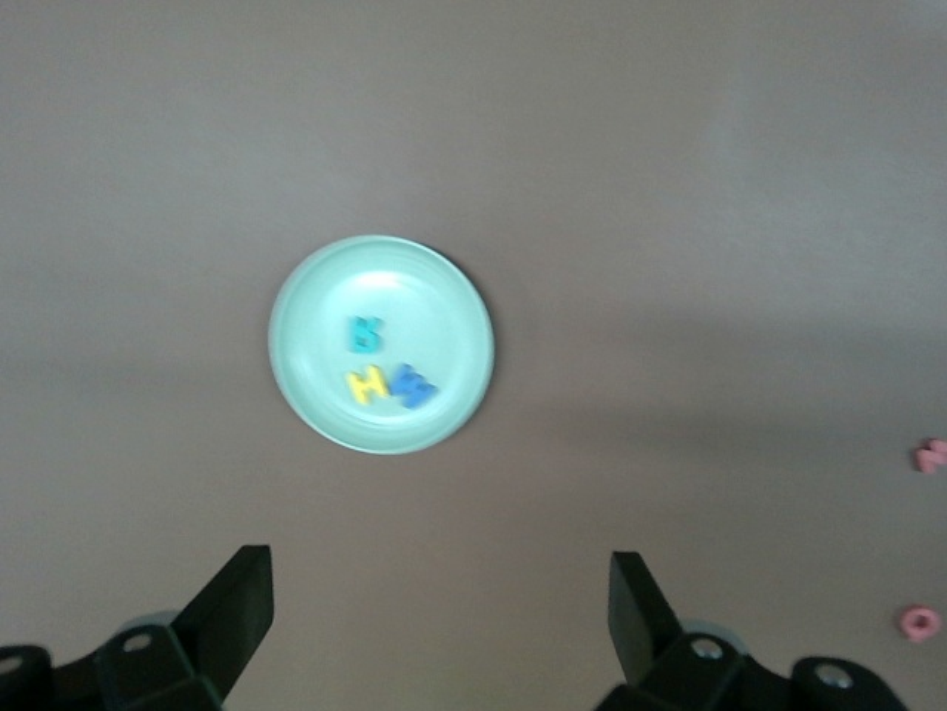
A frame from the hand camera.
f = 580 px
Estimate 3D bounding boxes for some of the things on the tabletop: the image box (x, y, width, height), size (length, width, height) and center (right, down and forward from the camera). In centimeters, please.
1. turquoise plate: [269, 236, 225, 217], [19.9, 19.4, 2.2], [-8.4, -0.8, 53.4] cm

